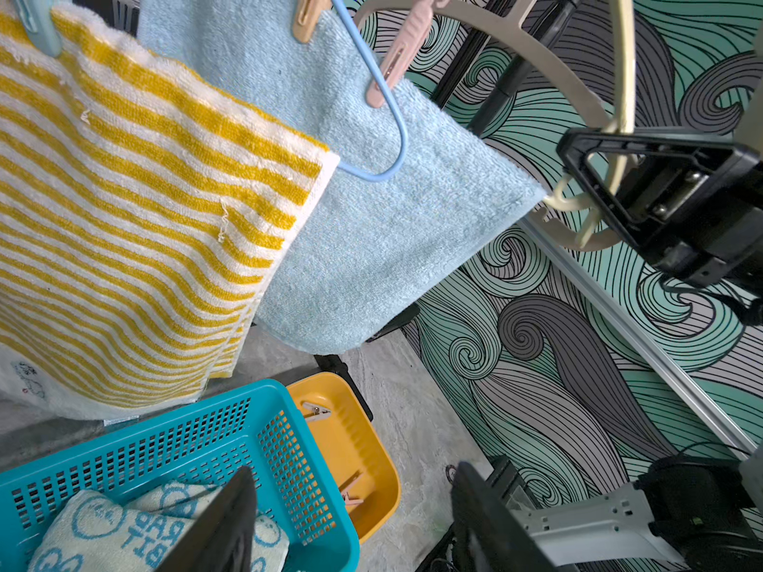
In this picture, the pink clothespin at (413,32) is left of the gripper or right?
Looks like right.
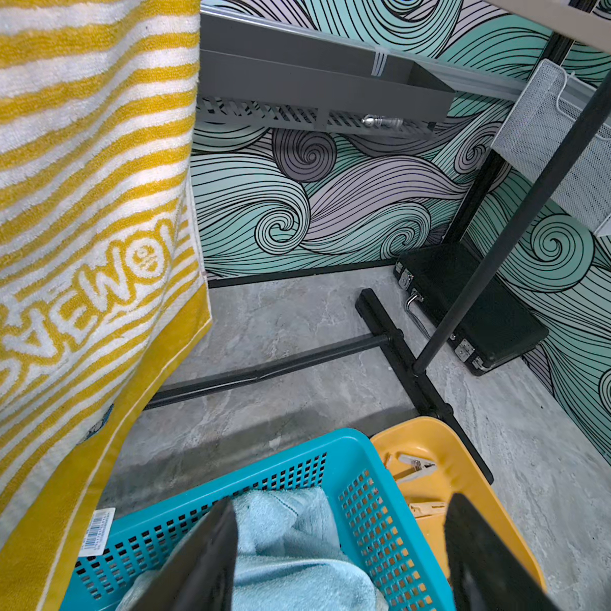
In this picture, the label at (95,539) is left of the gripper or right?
Looks like left.
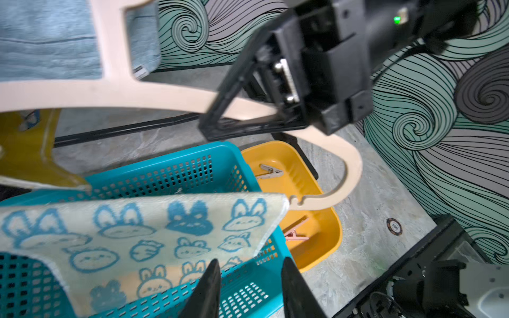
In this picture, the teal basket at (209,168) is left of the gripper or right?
Looks like left.
